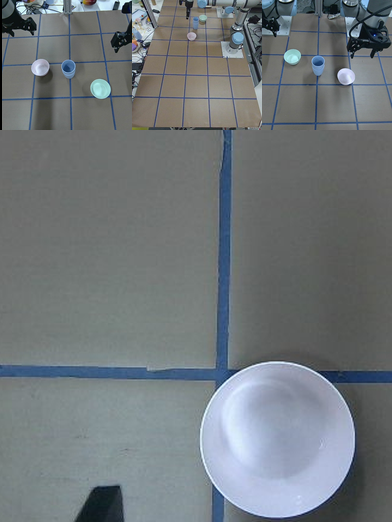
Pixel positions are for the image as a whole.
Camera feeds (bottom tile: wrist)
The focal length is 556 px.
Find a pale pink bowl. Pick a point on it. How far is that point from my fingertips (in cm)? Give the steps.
Where the fingertips would meet: pixel (288, 495), depth ≈ 16.0 cm
Pale pink bowl: pixel (277, 438), depth ≈ 47.1 cm
Forward = object depth − fingertip depth = 47.1 − 16.0 = 31.1 cm
Right of the fingertips ≈ 1.5 cm
Down from the fingertips ≈ 6.3 cm
Straight-line distance = √(forward² + right² + down²) = √(31.1² + 1.5² + 6.3²) = 31.8 cm
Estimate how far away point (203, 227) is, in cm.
48.0
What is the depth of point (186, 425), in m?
0.473
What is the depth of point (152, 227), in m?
0.480
